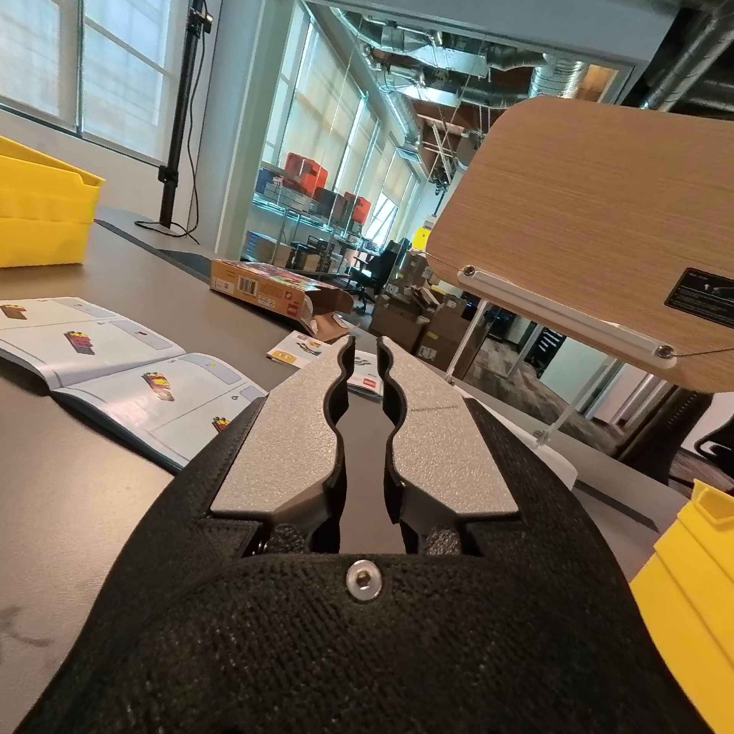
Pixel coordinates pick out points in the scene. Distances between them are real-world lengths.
The direct distance between the spot at pixel column 175, row 202 and the spot at pixel column 607, row 381 works out to 4.97 meters.
Comparing the spot at pixel column 175, row 202 with the spot at pixel column 508, row 283, the object at greater depth is the spot at pixel column 175, row 202.
From the viewpoint of this photo, the spot at pixel column 607, row 381 is 3.51 meters away.
Comparing how far the spot at pixel column 371, row 47 and the spot at pixel column 572, row 471 are from the camera, the farther is the spot at pixel column 371, row 47.
The spot at pixel column 165, row 23 appears at a camera distance of 2.43 meters.
The distance between the lens and the spot at pixel column 378, row 329 is 2.98 meters.
